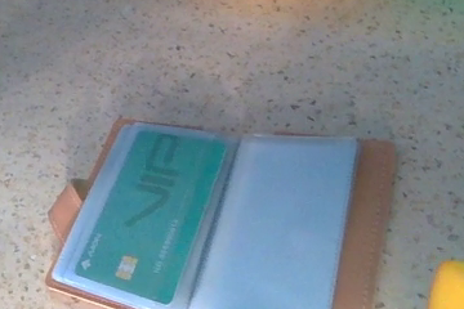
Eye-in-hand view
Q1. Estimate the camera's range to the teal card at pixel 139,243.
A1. That's 9.6 in.

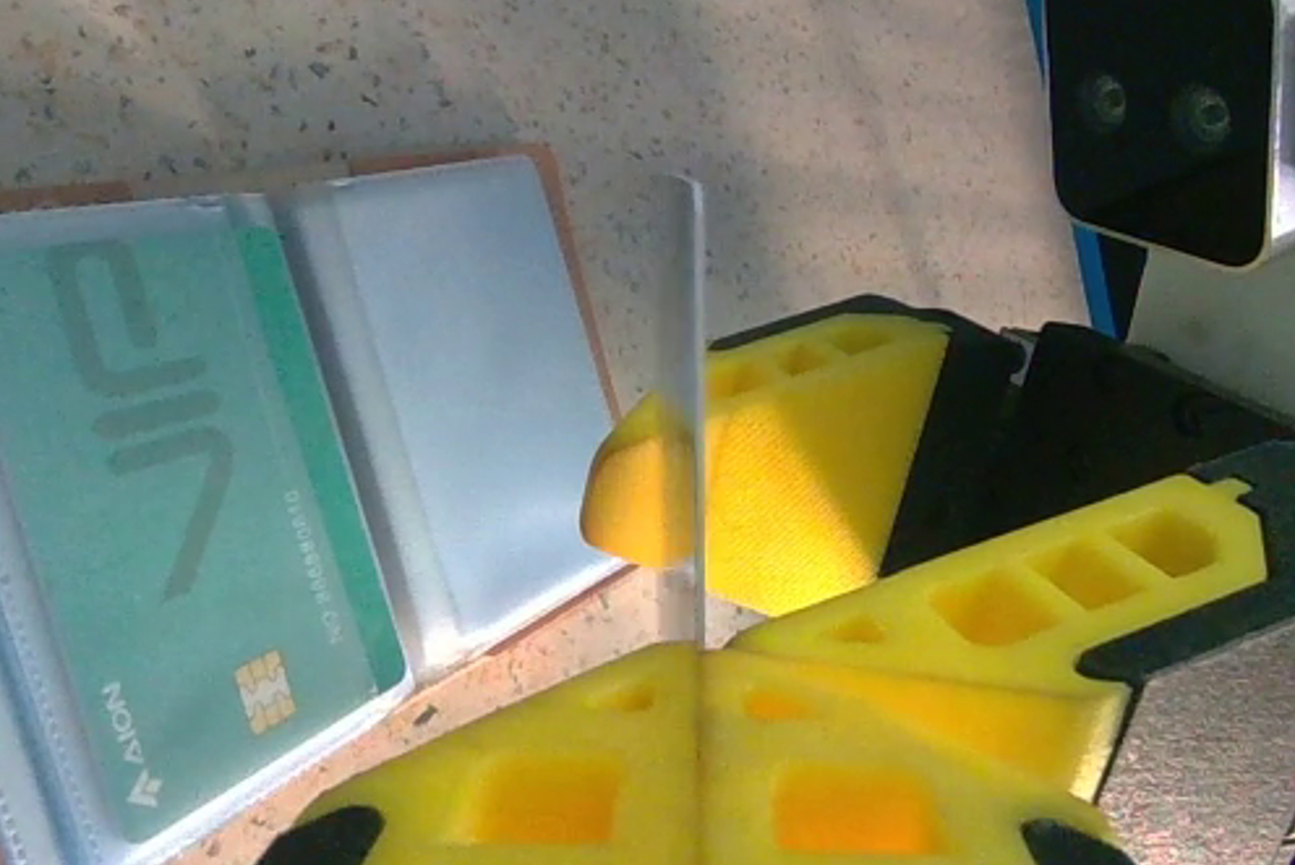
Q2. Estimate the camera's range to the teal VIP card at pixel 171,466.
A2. That's 6.1 in.

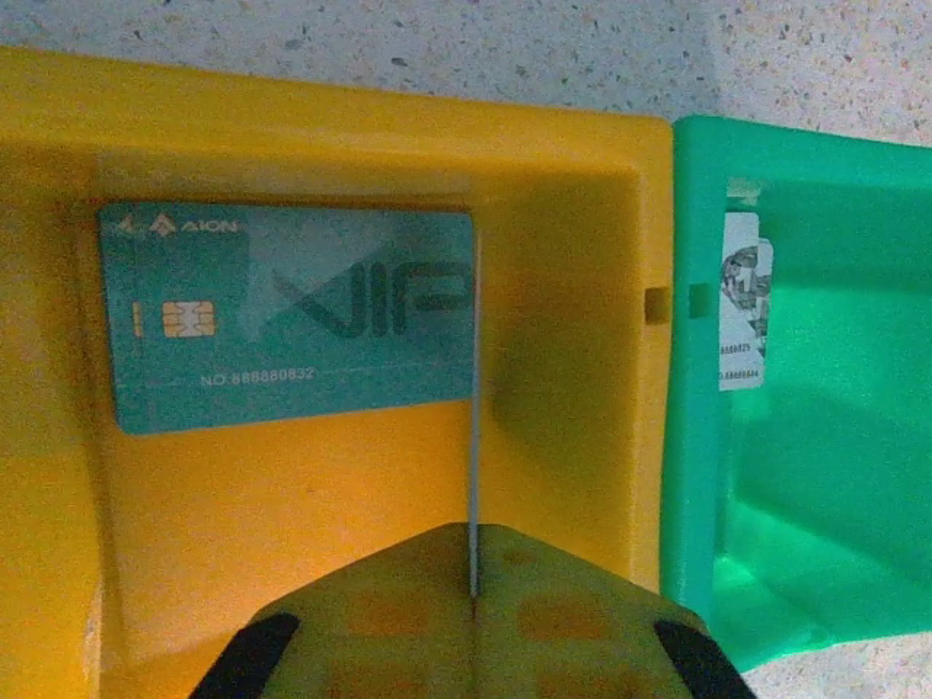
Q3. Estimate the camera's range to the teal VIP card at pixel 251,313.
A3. That's 5.5 in.

